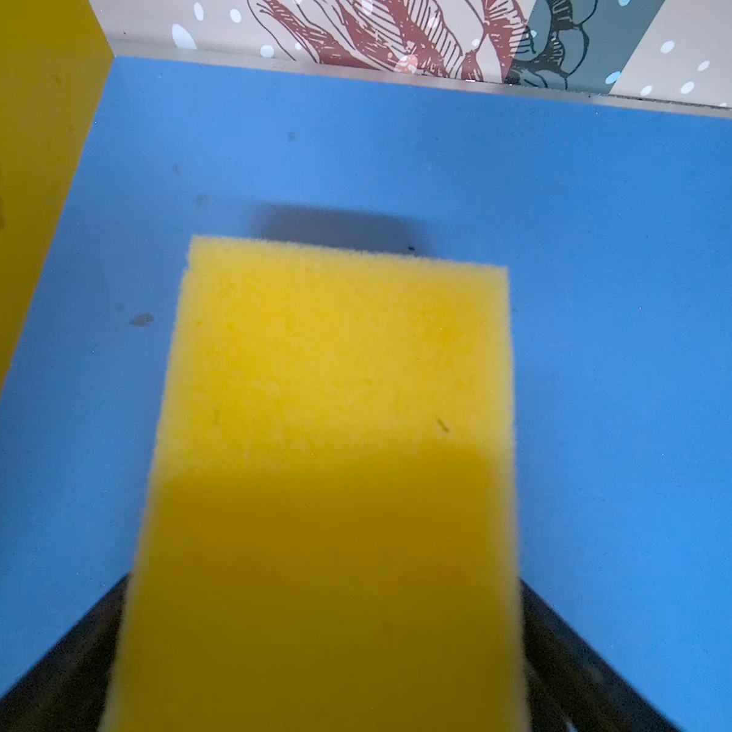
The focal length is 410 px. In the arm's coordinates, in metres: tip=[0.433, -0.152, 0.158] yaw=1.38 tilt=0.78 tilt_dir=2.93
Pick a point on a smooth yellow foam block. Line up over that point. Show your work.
Smooth yellow foam block: pixel (280, 387)
Spot straight below the gripper: (313, 591)
Gap right in the image: about -0.006 m
Gap up in the image: about 0.038 m
Image right, in the arm's axes = (cos(yaw), sin(yaw)) = (cos(1.38), sin(1.38)) = (0.190, 0.982)
Image up, in the arm's axes = (-sin(yaw), cos(yaw)) = (-0.982, 0.190)
Move = gap right * image right + gap up * image up = -0.006 * (0.190, 0.982) + 0.038 * (-0.982, 0.190) = (-0.038, 0.001) m
Goal = tip + move = (0.433, -0.152) + (-0.038, 0.001) = (0.395, -0.151) m
Distance to move = sqrt((-0.038)^2 + 0.001^2) = 0.038 m
Already lined up (within 0.02 m)? 0.038 >= 0.02, so no
